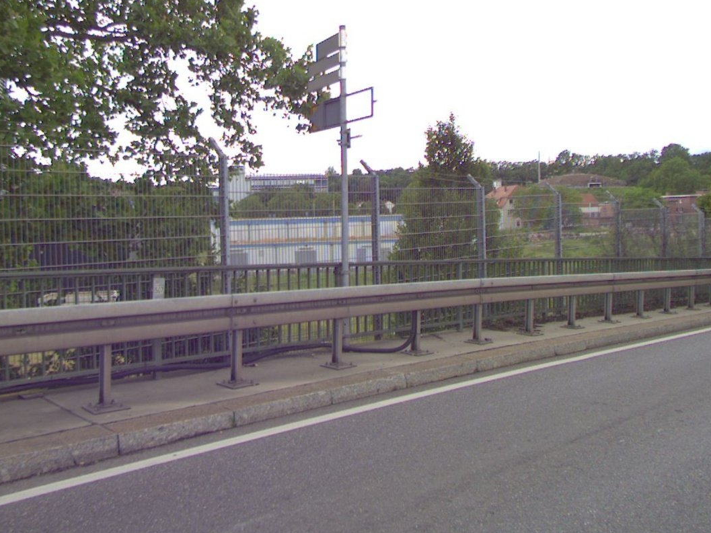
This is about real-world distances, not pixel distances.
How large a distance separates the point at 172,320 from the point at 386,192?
163 inches

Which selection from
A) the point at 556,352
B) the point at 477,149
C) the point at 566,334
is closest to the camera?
the point at 556,352

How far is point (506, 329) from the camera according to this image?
10115 mm

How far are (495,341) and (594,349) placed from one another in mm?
1624

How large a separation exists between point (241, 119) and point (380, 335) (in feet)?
13.7

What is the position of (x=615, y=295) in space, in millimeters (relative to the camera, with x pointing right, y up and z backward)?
(4268, -444, -11975)

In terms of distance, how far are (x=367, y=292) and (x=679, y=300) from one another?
428 inches

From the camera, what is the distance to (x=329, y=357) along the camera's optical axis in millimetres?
29888

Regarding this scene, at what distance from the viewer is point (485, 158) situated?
14725 mm

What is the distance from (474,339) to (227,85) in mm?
5205

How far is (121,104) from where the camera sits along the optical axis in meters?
10.6

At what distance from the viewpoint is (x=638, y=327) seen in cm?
1111

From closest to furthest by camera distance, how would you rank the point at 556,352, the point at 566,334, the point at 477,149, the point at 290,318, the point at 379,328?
the point at 290,318 < the point at 379,328 < the point at 556,352 < the point at 566,334 < the point at 477,149

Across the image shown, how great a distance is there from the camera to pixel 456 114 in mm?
14473

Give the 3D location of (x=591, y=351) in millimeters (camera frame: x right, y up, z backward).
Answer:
(3016, -1056, -9330)

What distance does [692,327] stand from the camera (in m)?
12.5

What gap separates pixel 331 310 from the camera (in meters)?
6.73

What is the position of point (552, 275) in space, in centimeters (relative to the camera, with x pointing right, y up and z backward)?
(276, -11, -1009)

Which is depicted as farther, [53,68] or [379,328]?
[379,328]

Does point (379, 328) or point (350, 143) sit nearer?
point (350, 143)

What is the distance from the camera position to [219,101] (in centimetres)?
1205

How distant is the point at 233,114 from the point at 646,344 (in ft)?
23.0

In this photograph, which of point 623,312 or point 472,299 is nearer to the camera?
point 472,299
